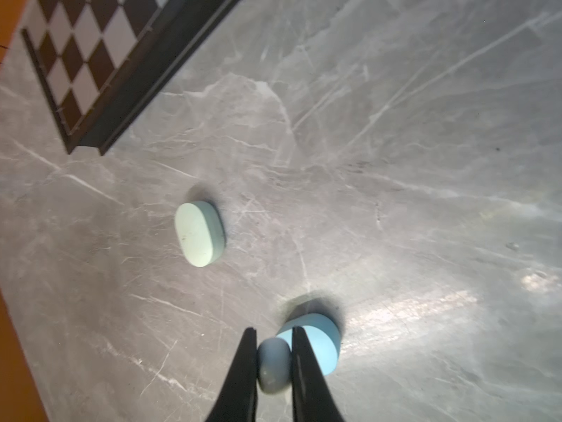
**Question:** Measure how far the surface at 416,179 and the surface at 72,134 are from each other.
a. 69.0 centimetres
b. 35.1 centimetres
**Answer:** b

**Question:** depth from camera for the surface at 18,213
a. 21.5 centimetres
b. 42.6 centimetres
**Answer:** b

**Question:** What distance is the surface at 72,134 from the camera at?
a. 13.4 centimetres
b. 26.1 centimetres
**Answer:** b

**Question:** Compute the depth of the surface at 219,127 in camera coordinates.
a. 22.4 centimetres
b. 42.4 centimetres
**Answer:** a

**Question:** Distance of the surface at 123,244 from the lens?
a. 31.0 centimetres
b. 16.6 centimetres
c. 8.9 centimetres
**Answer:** a

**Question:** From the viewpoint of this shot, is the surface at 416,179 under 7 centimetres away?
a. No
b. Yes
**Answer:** a

